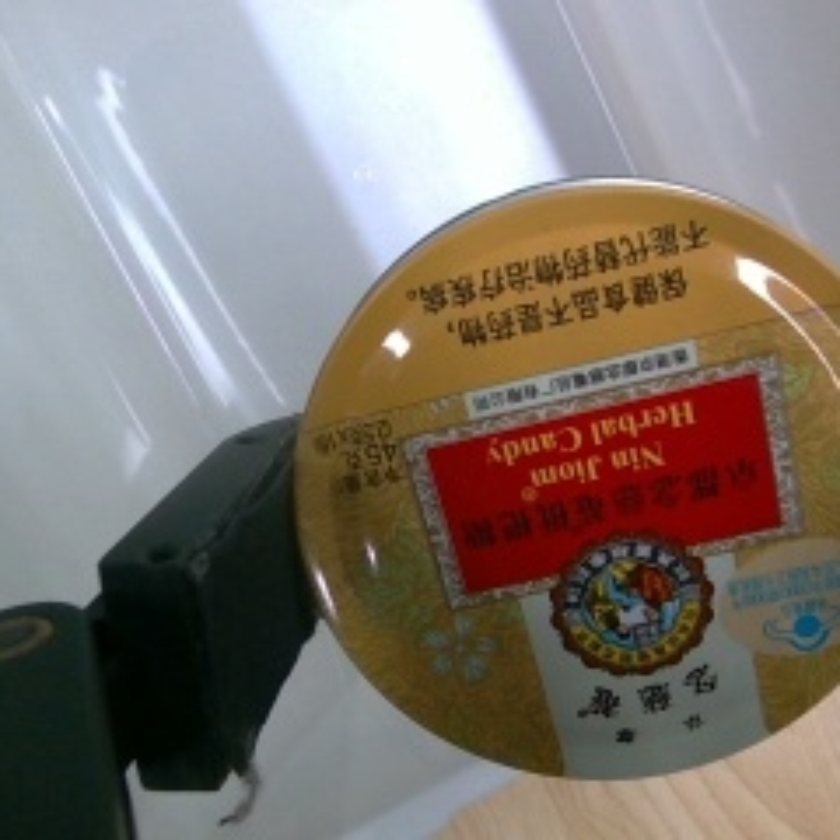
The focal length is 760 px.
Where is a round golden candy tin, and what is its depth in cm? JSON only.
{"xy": [614, 449], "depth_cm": 7.6}
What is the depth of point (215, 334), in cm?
22.2
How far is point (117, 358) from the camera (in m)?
0.22
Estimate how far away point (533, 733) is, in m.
0.08
